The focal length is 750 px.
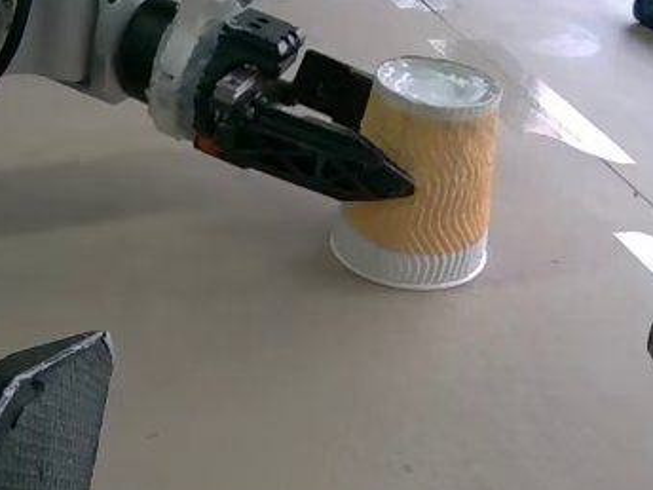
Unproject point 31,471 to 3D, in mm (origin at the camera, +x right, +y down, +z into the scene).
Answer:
(-30, 23, 75)

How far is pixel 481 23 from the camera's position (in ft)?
2.086

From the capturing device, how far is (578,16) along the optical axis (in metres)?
0.673

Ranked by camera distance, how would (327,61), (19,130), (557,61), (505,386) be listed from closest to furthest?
(505,386) → (327,61) → (19,130) → (557,61)

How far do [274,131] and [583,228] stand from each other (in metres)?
0.174

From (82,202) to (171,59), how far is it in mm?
96

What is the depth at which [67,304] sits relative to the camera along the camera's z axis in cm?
30.6

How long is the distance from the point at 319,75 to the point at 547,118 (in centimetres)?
20.3

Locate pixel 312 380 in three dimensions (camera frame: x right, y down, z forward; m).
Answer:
(-0.006, 0.051, 0.283)

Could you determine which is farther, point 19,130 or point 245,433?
point 19,130

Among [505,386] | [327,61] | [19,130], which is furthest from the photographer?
[19,130]

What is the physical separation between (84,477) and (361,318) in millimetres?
228

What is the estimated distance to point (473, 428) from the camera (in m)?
0.269

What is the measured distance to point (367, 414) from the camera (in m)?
0.271

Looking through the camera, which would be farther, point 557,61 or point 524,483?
point 557,61

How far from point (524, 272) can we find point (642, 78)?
0.293 metres

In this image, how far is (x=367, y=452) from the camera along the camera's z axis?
25.7cm

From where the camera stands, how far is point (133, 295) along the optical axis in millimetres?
315

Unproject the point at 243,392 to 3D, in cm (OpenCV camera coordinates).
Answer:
(-3.1, 5.4, 27.6)

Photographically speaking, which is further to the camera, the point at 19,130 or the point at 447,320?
the point at 19,130

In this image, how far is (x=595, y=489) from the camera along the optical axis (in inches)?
9.82

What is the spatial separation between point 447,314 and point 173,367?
116mm

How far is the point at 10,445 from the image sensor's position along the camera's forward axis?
0.071 metres
